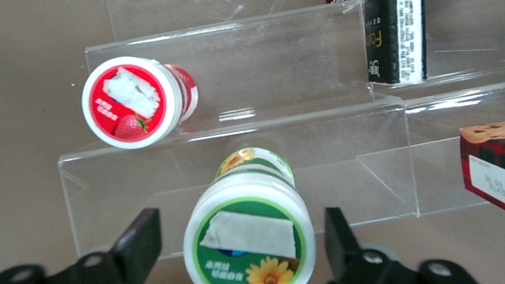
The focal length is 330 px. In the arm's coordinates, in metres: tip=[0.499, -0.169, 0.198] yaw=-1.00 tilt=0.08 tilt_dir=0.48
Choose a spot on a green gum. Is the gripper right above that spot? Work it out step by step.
Green gum: at (247, 235)
Where the gripper would land: (243, 216)
Error right in the picture ≈ 0.004 m
Error up in the picture ≈ 0.002 m
Picture right, in the arm's axes = (cos(yaw), sin(yaw)) = (cos(-1.00), sin(-1.00)) = (0.540, -0.841)
Picture up, in the arm's axes = (-sin(yaw), cos(yaw)) = (0.841, 0.540)
Move = error right × picture right + error up × picture up = 0.004 × (0.540, -0.841) + 0.002 × (0.841, 0.540) = (0.004, -0.002) m
Target = tip + move = (0.499, -0.169) + (0.004, -0.002) = (0.503, -0.171) m
Distance to move = √(0.004² + (-0.002)²) = 0.004 m
Lined up (within 0.02 m)? 0.004 < 0.02, so yes
